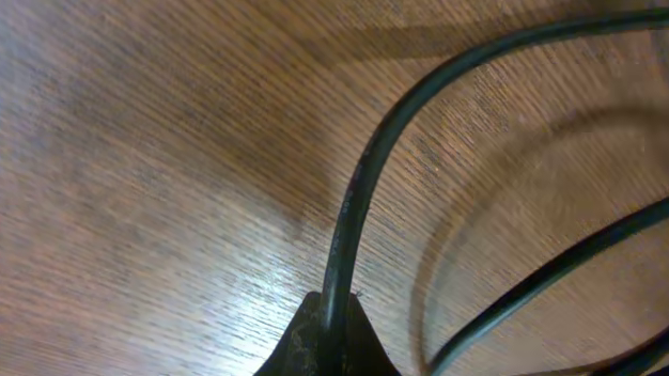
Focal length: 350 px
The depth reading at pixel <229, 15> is 8.5cm.
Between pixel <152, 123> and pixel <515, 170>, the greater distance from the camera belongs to pixel <515, 170>.
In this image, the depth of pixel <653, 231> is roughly 14.6cm.
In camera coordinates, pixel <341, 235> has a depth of 8.7cm.
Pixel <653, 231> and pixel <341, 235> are 14.7cm apart.
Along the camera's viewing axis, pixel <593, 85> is 11.4cm out.
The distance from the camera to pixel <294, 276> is 11.6cm.
